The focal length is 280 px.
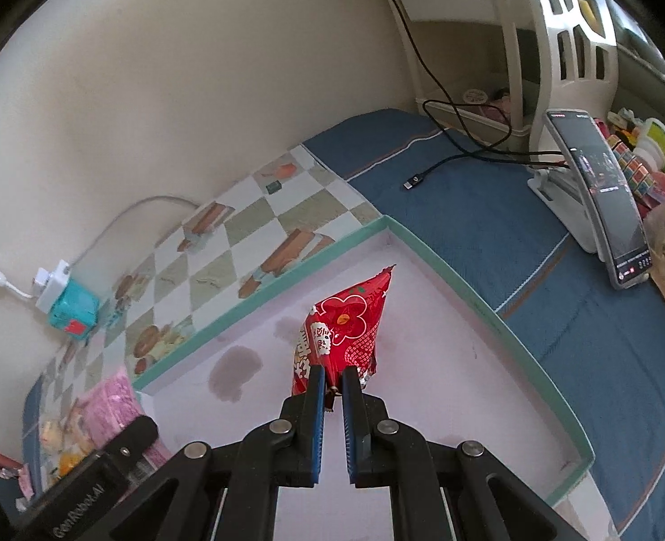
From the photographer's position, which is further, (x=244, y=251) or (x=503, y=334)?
(x=244, y=251)

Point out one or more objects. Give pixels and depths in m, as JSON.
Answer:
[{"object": "red packet", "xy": [347, 333], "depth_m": 0.138}, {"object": "tray", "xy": [481, 373], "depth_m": 0.150}]

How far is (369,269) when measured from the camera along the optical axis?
227 millimetres

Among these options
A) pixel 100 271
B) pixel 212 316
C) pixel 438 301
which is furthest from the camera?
pixel 100 271

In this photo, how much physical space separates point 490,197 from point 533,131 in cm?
11.3

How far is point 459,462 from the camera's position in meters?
0.057

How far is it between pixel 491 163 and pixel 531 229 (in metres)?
0.109

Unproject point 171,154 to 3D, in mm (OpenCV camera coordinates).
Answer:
(-247, -187, 349)

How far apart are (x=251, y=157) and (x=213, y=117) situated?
0.317 ft

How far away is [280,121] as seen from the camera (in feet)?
1.317

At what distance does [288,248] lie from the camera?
0.276 meters

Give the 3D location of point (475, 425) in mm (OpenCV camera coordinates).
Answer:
(88, 91, 131)

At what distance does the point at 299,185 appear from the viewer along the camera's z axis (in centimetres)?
34.3

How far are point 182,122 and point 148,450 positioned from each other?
1.357ft

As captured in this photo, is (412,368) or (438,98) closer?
(412,368)

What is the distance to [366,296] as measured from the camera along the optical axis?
0.475ft

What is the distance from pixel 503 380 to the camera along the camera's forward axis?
141mm

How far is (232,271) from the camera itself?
287mm
